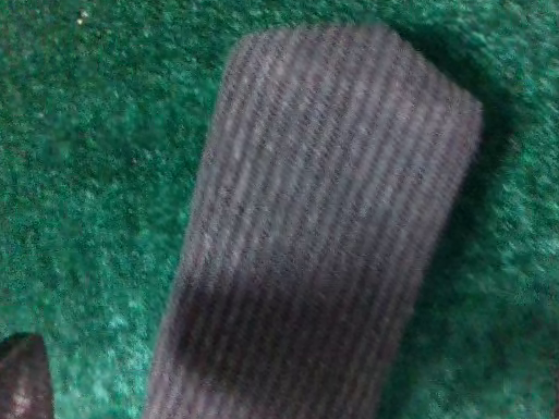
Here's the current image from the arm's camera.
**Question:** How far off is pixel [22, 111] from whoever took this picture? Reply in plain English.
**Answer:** Maybe 17.6cm.

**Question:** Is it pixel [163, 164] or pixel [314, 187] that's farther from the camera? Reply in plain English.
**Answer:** I think pixel [163, 164].

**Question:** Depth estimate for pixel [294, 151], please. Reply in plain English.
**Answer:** 14.0cm, roughly.

